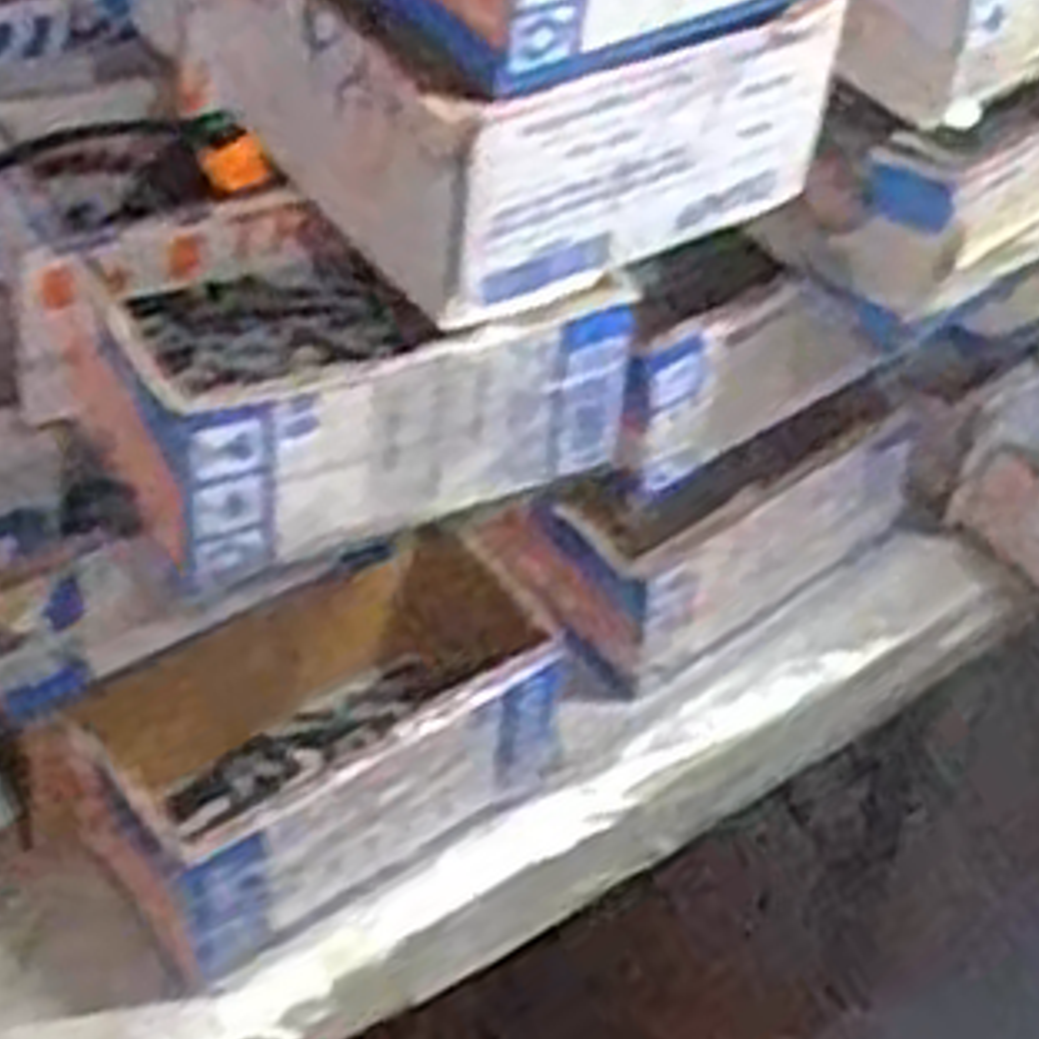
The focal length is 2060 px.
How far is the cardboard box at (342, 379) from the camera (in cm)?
66.4
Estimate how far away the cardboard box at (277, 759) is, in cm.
73.0
